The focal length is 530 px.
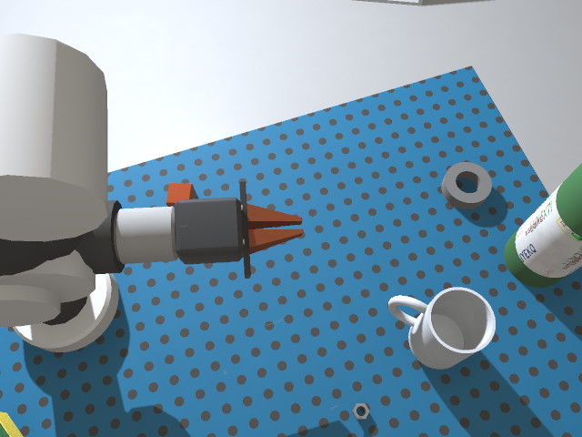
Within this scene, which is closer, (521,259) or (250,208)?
(250,208)

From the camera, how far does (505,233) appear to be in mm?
672

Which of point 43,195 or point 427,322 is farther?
point 427,322

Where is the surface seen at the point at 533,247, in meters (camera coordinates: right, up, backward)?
(0.266, -0.032, -0.582)

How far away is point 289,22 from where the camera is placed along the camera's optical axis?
6.101ft

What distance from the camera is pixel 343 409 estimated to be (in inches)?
23.31

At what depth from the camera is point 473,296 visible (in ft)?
1.765

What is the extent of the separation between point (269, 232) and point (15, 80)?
269mm

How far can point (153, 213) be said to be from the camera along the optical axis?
504 mm

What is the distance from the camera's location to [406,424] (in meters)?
0.584

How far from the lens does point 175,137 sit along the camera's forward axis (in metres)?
1.678

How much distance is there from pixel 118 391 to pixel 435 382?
1.185 feet

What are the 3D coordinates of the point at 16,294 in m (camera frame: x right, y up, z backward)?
(-0.241, -0.067, -0.465)

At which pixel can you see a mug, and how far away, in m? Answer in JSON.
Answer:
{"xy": [450, 322], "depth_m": 0.624}

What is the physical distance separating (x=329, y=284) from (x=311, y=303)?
33mm

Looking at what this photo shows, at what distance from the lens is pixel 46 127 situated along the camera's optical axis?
304 millimetres

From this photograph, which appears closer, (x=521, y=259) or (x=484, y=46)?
(x=521, y=259)

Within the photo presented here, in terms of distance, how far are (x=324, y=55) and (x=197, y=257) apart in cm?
143.1
